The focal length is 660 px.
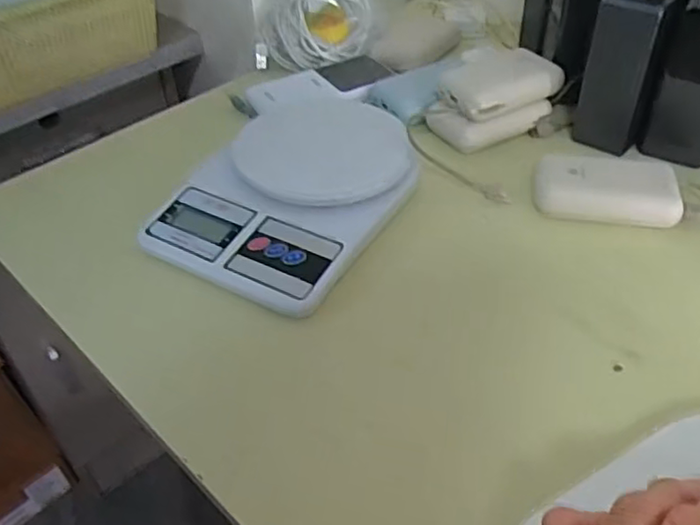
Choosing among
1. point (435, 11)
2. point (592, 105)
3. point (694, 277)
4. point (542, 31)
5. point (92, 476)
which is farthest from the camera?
point (92, 476)

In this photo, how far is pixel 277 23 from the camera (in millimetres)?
685

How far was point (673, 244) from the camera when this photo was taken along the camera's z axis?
0.479 meters

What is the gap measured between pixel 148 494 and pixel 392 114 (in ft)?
2.810

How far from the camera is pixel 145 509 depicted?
112.1 cm

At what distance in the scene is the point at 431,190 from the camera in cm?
52.1

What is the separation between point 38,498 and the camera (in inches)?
44.89

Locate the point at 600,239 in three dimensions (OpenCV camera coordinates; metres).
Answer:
(0.188, -0.017, 0.493)

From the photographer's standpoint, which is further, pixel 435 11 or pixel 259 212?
pixel 435 11

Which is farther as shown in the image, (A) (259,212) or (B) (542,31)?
(B) (542,31)

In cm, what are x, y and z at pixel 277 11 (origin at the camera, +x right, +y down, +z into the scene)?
(-7.4, -25.8, 67.9)

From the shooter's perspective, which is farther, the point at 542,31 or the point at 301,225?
the point at 542,31

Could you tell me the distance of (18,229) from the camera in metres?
0.554

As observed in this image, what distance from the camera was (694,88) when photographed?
20.33 inches

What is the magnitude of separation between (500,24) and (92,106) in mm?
486

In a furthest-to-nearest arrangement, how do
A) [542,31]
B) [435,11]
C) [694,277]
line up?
[435,11], [542,31], [694,277]

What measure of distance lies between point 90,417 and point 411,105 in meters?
0.786

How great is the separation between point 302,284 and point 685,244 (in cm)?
27.8

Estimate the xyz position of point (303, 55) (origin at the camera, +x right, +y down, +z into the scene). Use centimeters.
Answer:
(-4.9, -21.9, 69.7)

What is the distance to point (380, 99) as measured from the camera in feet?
2.063

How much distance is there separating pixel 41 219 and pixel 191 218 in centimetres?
17.2

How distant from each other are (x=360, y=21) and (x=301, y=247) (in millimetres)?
333

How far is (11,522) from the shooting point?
3.680 ft
